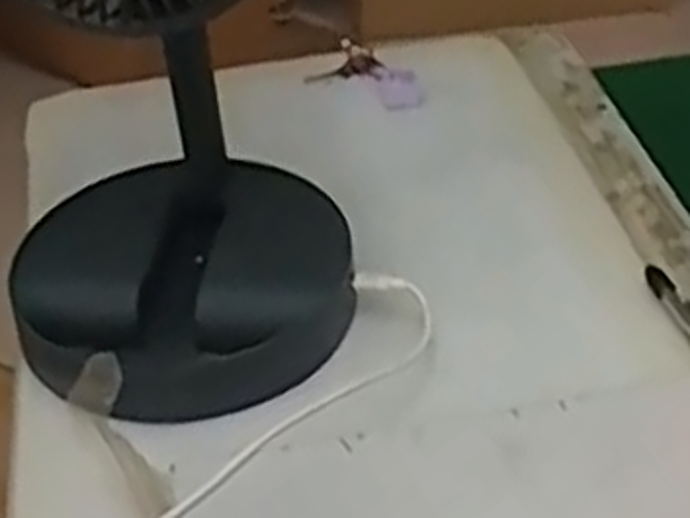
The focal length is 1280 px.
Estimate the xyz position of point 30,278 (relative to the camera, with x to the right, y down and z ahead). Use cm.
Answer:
(-14.8, 0.9, 59.3)

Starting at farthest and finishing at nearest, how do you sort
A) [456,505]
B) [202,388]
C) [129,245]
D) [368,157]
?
1. [368,157]
2. [129,245]
3. [202,388]
4. [456,505]

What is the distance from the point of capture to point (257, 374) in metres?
0.56

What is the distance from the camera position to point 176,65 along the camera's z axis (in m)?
0.62

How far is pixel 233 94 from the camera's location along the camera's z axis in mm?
721

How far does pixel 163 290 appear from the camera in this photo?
0.59 meters

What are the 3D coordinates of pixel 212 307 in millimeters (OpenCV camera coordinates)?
(-61, 22, 582)

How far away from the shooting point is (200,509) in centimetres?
48.3

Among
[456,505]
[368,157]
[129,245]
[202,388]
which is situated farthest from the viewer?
[368,157]

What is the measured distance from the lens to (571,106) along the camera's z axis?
768 millimetres

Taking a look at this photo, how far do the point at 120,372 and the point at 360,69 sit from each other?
31.5 cm

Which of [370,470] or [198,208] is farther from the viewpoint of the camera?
[198,208]

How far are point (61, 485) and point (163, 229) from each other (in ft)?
0.51

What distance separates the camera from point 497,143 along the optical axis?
28.17 inches

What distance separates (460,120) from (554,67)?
96 millimetres

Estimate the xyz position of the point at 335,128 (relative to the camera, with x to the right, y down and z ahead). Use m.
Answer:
(-0.006, -0.073, 0.714)

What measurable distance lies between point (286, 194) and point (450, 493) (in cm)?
20.4

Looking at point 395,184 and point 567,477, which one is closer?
point 567,477

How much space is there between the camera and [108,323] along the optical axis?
57.5 cm

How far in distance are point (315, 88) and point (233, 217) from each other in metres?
0.14

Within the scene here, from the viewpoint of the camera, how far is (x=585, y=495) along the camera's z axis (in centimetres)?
48.4

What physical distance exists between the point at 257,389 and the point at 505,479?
12.1cm

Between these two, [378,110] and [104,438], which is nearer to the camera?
[104,438]
